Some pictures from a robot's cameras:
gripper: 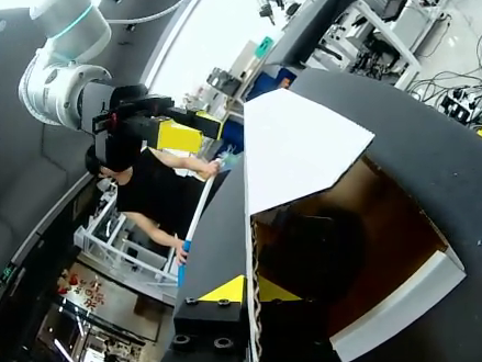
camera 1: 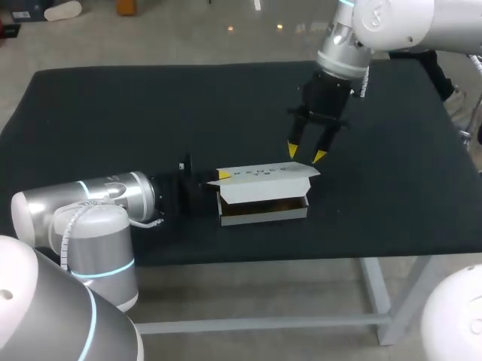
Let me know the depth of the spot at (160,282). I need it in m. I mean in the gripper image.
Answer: About 2.86 m
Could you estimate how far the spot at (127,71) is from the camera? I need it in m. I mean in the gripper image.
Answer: About 4.01 m
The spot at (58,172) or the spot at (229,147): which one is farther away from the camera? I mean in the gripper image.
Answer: The spot at (229,147)
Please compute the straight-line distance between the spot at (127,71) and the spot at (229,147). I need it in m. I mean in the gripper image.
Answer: About 2.76 m
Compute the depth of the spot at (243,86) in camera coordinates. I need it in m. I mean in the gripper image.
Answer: About 4.16 m
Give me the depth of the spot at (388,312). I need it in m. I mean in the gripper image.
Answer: About 0.08 m
